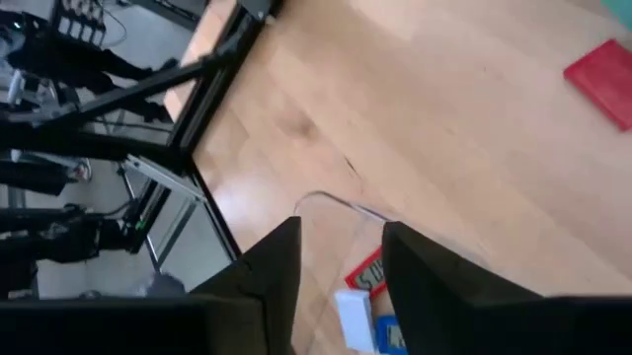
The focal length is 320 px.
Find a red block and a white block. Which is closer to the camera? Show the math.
Red block: at (599, 73), depth ≈ 24.0 cm
White block: at (352, 299), depth ≈ 32.7 cm
Depths: 24.0 < 32.7
Answer: red block
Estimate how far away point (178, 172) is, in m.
0.602
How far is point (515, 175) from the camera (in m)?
0.276
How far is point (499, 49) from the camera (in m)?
0.293
